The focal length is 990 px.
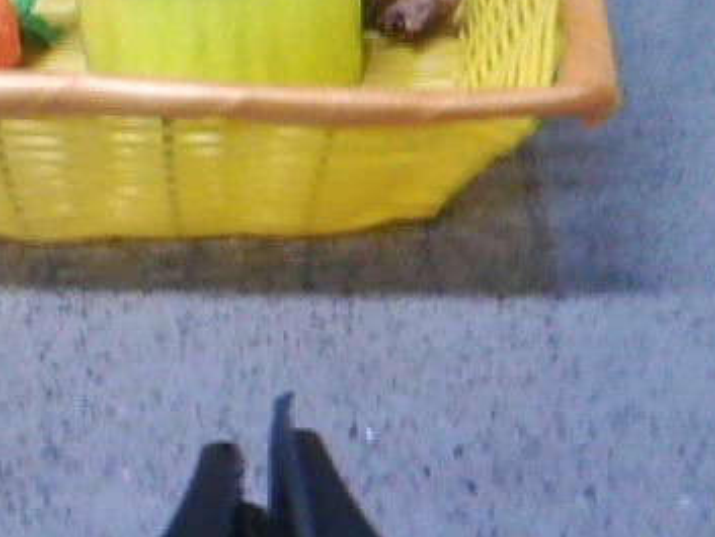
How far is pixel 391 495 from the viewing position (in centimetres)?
21.6

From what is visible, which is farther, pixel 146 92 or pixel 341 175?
pixel 341 175

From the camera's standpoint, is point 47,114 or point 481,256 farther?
point 481,256

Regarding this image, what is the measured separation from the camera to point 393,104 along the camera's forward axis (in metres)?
0.245

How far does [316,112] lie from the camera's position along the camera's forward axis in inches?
9.64

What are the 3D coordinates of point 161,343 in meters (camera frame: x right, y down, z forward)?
(-0.052, 0.020, 0.263)

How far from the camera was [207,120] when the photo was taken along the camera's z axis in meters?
0.247

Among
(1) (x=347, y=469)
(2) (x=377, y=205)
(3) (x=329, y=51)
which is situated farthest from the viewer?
(3) (x=329, y=51)

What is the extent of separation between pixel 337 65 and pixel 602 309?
14.7 centimetres

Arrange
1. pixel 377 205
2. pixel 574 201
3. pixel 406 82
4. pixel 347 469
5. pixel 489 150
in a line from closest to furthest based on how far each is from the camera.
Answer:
pixel 347 469, pixel 489 150, pixel 377 205, pixel 574 201, pixel 406 82

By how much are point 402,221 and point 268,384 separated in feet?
0.286

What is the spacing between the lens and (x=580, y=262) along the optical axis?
0.293 m

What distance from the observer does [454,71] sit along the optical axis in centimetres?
40.5

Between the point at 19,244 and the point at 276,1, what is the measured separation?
120 mm

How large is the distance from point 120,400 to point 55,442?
0.064 ft

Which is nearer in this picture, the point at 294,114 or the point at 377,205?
the point at 294,114

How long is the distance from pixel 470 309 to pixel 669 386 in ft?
0.175

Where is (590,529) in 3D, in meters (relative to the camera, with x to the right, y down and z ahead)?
(0.046, 0.052, 0.208)

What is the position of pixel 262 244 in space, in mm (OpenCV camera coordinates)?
(-29, -7, 305)

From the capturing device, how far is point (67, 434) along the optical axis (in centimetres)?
23.2

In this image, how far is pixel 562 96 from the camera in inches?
9.75

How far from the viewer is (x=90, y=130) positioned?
0.826 feet
